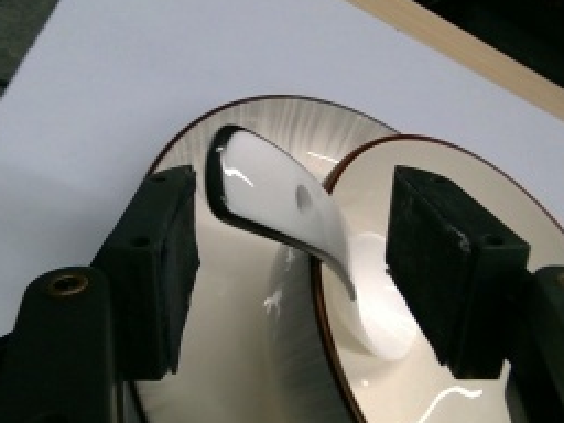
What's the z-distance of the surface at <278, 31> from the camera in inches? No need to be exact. 11 inches.
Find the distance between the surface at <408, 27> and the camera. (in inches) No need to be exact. 16 inches.
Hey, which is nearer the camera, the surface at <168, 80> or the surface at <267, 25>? The surface at <168, 80>.
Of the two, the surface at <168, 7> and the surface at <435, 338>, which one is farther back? The surface at <168, 7>.
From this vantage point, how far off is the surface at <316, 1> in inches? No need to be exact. 12 inches.
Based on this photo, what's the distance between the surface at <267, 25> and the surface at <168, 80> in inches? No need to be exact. 3 inches.
